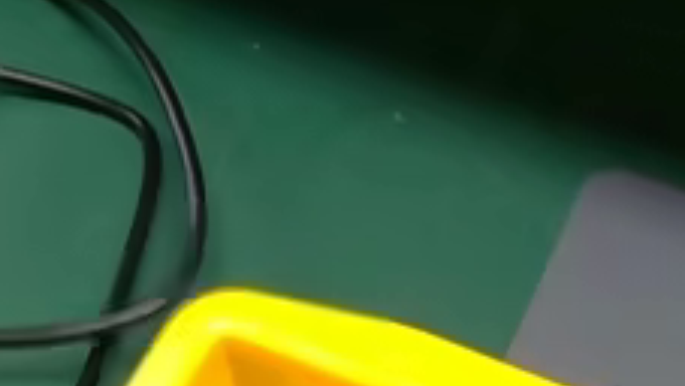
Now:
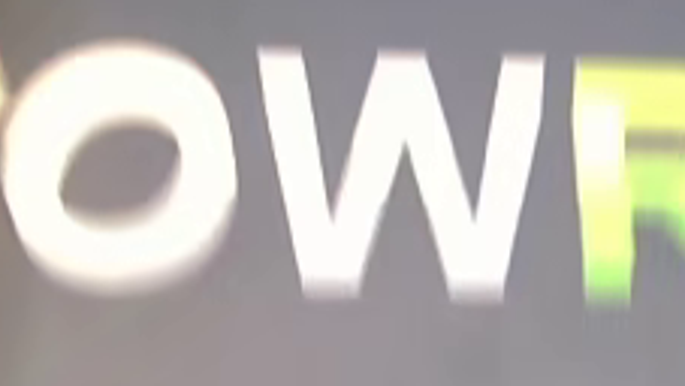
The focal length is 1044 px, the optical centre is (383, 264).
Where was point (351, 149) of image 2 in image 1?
out of view
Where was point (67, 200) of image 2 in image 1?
out of view
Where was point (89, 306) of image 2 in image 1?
out of view
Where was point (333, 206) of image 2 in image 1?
out of view
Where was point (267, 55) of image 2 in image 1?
out of view
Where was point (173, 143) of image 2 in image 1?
out of view
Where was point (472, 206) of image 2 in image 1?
out of view
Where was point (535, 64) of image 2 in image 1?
out of view
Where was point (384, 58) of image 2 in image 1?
out of view
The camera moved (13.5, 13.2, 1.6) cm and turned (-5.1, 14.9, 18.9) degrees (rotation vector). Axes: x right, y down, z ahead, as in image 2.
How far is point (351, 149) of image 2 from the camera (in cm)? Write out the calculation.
In image 1: out of view, so can't triangulate
Depth: about 20.2 cm
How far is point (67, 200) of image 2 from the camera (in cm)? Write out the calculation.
In image 1: out of view, so can't triangulate
Depth: about 19.5 cm
